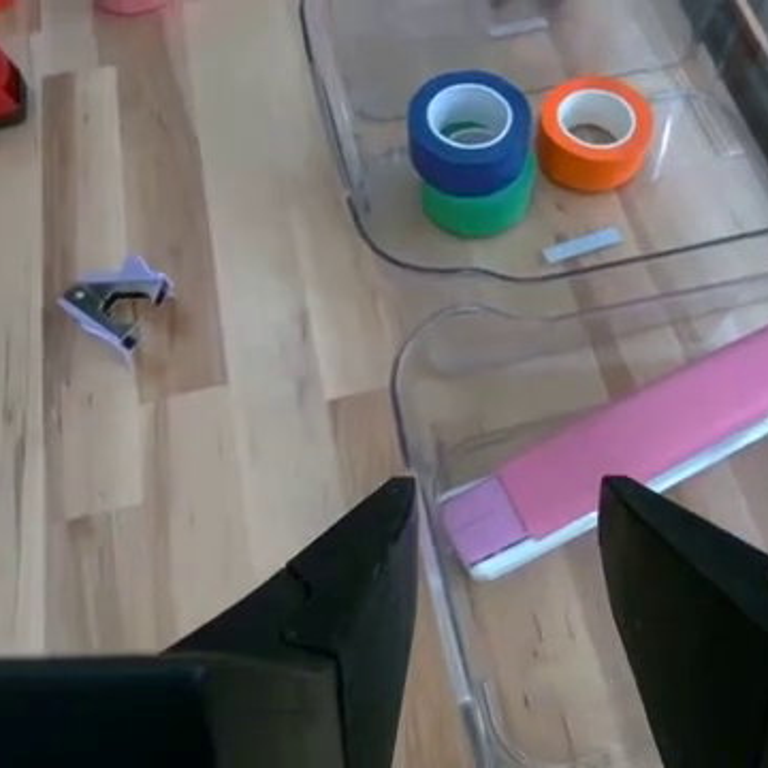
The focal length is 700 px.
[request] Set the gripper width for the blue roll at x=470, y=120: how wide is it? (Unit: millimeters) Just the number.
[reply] 60
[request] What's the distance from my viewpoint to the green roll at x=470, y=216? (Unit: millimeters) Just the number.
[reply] 360
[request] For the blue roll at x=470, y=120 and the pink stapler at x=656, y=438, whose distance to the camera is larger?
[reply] blue roll
